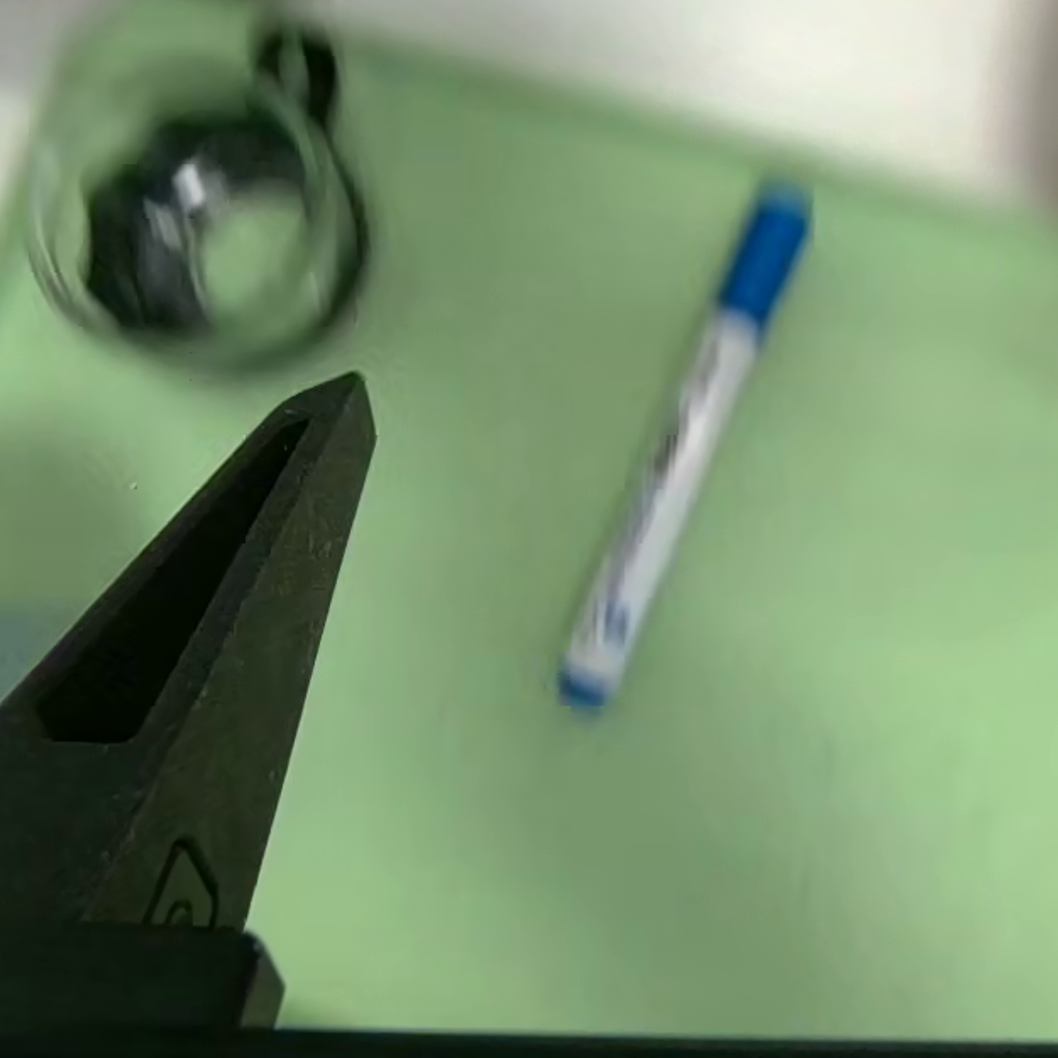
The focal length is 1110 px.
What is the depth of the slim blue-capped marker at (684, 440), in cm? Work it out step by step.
True size: about 15.6 cm
Endpoints: (573, 706), (793, 185)
Apparent size = sqrt((793 - 573)^2 + (706 - 185)^2) = 566 px
Depth = focal length * true size / apparent size = 1110 * 15.6 / 566 = 30.6 cm
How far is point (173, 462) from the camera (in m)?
0.318
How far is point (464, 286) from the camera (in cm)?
32.6
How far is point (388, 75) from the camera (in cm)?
34.0
